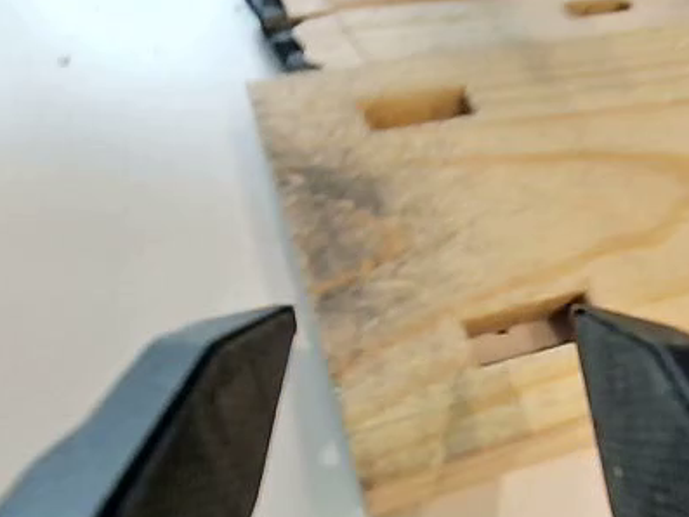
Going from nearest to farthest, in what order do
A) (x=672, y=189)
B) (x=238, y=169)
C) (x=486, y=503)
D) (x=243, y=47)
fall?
(x=486, y=503)
(x=672, y=189)
(x=238, y=169)
(x=243, y=47)

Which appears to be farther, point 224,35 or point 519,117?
point 224,35

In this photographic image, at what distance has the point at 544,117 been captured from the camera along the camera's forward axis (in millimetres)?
166

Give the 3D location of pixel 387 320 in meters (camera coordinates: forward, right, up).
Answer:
(0.126, 0.011, -0.015)

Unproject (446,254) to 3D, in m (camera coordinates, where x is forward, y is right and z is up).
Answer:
(0.136, 0.027, 0.001)

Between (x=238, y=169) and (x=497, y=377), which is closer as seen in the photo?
(x=497, y=377)

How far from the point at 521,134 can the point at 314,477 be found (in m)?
0.12

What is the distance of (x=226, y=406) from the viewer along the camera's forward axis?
0.07 meters

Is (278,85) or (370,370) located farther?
(278,85)

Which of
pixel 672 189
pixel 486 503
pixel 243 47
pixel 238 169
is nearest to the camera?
pixel 486 503

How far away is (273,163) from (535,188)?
3.00 inches

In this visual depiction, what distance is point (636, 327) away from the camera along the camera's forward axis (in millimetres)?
77

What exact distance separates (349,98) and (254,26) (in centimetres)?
7.5

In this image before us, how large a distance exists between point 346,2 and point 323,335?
0.15m

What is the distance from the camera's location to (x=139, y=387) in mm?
67

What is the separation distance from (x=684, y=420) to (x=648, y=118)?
13.9 centimetres

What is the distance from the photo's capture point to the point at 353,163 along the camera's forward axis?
158 millimetres

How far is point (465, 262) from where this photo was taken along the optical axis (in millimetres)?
134

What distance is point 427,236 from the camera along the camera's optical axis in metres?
0.14

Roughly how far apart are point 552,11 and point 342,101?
0.332ft

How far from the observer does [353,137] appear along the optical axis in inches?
6.48

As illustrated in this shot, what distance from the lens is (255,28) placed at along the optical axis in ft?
0.74

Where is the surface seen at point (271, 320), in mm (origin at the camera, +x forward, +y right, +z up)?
(92, -12, -11)
